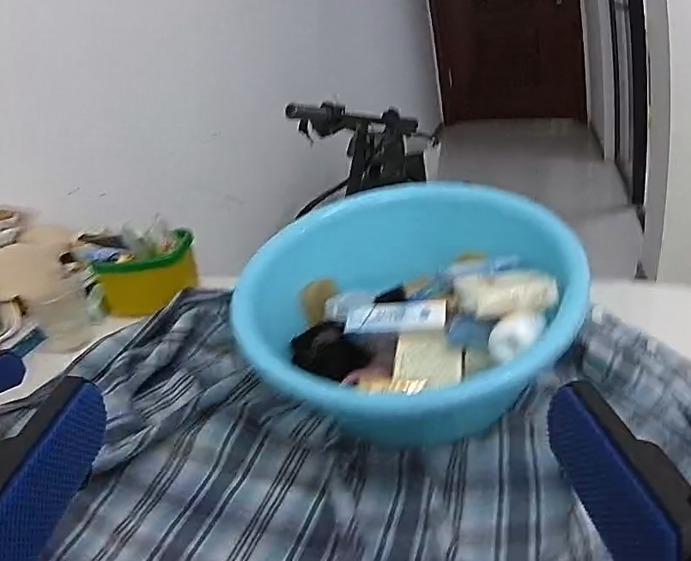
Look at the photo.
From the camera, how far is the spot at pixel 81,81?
It's about 91.2 cm away.

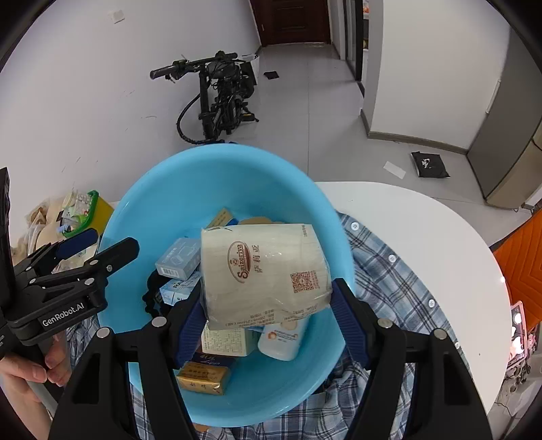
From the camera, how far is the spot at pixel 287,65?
It's about 208.9 cm away.

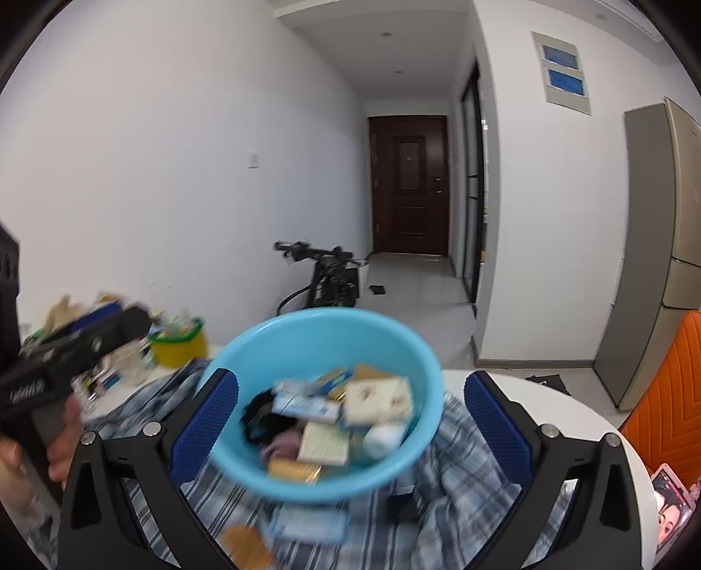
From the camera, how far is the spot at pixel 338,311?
It's about 43.5 cm away.

